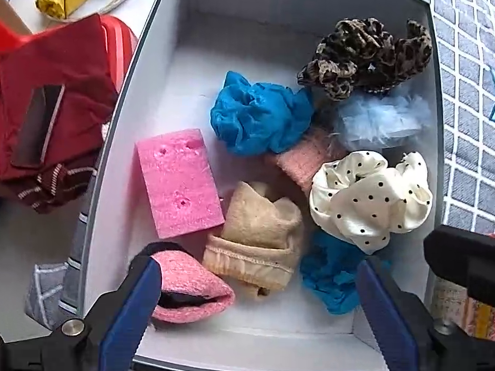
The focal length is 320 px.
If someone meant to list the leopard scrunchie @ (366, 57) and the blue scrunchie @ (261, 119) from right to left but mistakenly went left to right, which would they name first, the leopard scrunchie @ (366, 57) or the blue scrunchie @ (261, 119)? the blue scrunchie
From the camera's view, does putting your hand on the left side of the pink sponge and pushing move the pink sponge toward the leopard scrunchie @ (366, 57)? yes
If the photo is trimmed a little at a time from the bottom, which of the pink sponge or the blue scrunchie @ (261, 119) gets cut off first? the pink sponge
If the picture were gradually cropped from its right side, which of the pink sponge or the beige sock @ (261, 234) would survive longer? the pink sponge
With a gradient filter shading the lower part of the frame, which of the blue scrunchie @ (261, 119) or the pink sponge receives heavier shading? the pink sponge
